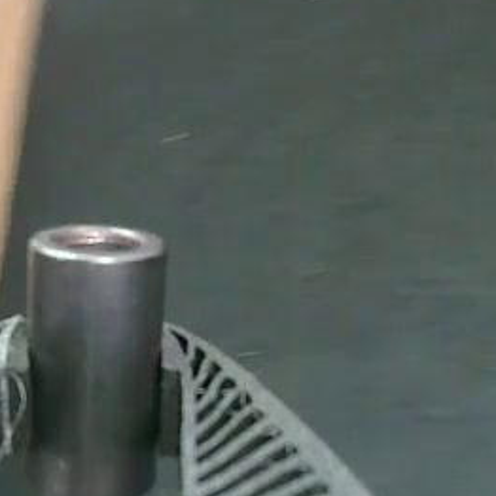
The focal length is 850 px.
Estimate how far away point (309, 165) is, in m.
0.263
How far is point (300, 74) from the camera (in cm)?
29.2
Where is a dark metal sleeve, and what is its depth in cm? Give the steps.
Location: (93, 364)
Endpoints: (31, 366), (161, 366)
Apparent size = 161 - 31 = 130 px
Physical size ~ 1.9 cm
Distance = focal length * physical size / apparent size = 850 * 1.9 / 130 = 12.4 cm
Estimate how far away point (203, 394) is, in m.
0.115
